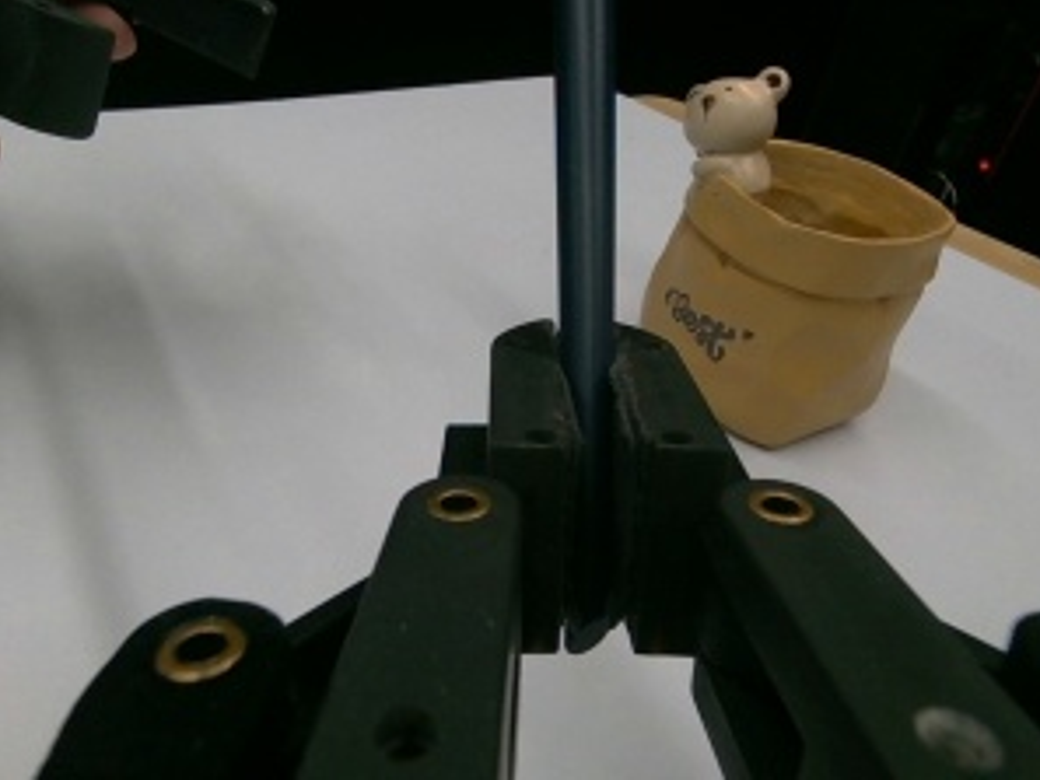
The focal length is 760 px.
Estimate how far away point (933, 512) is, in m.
0.23
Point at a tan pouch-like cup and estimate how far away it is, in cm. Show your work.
Position in the image: (793, 274)
Opposite edges: (671, 238), (894, 340)
Size in pixels = √((894 - 671)² + (340 - 238)²) = 245 px
True size ≈ 7.4 cm
Depth = focal length × true size / size in pixels = 760 × 7.4 / 245 = 23.0 cm
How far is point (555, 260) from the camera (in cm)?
34.7
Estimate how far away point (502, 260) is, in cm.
33.5
